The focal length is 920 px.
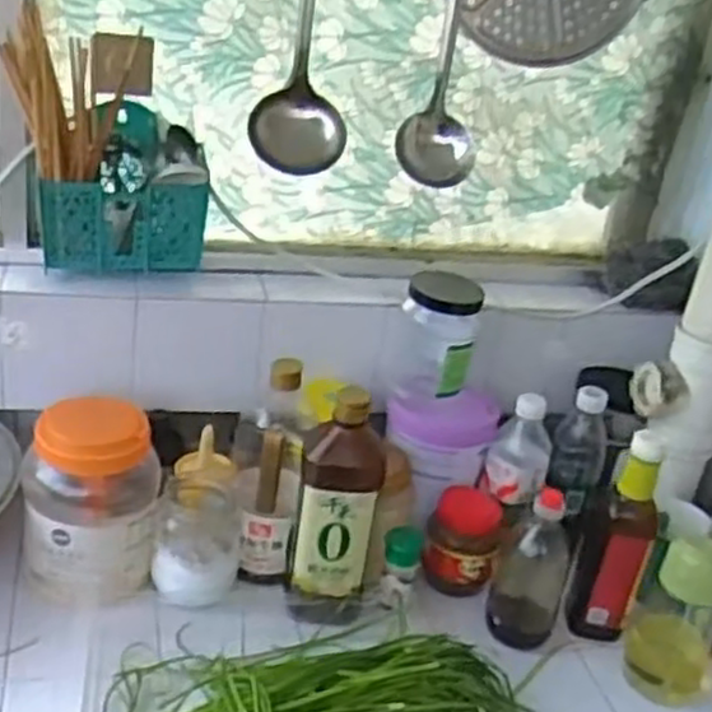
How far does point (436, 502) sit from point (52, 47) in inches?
26.11

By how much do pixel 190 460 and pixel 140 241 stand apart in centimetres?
26.1

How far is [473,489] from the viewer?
1070mm

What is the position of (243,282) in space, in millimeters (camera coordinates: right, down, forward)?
(-134, -88, 1094)

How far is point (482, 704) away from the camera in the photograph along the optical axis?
87.1 cm

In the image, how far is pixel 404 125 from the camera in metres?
1.10

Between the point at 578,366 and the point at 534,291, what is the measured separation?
0.11 metres

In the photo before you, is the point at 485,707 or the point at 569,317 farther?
the point at 569,317

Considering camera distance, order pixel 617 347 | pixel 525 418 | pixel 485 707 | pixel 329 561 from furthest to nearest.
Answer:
1. pixel 617 347
2. pixel 525 418
3. pixel 329 561
4. pixel 485 707

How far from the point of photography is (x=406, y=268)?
3.945ft

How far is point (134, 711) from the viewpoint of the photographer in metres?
0.84

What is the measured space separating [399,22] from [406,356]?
38.5cm

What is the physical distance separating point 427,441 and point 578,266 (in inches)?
13.21

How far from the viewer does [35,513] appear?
0.93m

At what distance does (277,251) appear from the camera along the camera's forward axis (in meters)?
1.12

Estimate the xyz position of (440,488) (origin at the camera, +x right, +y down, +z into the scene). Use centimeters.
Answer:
(9.8, 15.6, 109.3)

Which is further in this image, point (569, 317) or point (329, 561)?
point (569, 317)

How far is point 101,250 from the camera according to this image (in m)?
1.01

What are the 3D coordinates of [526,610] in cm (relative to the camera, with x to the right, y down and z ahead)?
(18.4, 27.7, 101.7)

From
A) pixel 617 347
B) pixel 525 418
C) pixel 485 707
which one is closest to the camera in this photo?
pixel 485 707

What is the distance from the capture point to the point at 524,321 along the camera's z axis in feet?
4.03

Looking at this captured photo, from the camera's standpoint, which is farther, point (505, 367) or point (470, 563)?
point (505, 367)

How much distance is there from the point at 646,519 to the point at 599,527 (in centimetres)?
5.0
